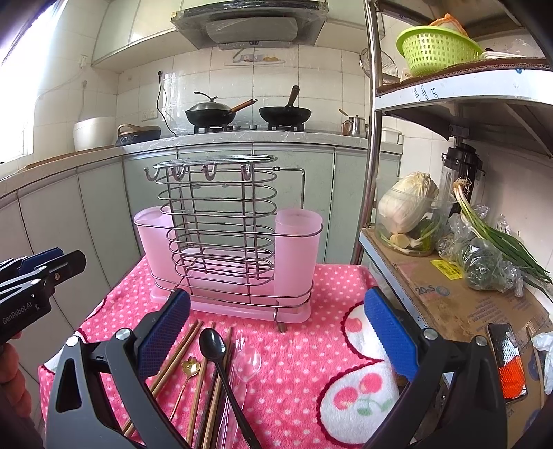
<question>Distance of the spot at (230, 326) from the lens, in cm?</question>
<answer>29.4 cm</answer>
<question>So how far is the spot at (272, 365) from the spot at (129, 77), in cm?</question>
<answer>217.9 cm</answer>
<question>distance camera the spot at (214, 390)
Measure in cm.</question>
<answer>19.0 cm</answer>
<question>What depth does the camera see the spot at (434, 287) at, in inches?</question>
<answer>12.6 in</answer>
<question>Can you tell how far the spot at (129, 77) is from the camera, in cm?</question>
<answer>115.8 cm</answer>
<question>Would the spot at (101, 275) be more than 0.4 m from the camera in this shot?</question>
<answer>Yes</answer>
